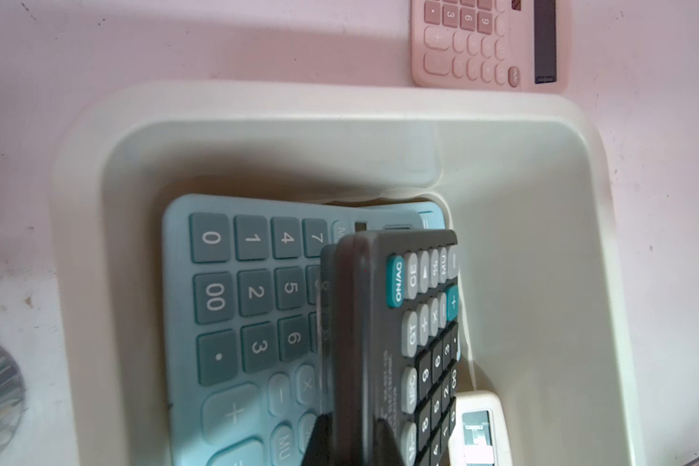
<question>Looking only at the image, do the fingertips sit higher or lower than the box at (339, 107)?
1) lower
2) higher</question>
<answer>1</answer>
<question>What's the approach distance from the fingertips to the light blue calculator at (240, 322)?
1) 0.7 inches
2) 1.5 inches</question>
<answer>2</answer>
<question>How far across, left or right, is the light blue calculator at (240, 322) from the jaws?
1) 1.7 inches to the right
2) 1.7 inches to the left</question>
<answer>2</answer>
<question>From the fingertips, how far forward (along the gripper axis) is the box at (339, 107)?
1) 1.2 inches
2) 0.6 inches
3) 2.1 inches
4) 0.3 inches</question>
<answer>3</answer>
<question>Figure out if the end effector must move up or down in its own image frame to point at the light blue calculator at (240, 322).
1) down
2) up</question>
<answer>2</answer>
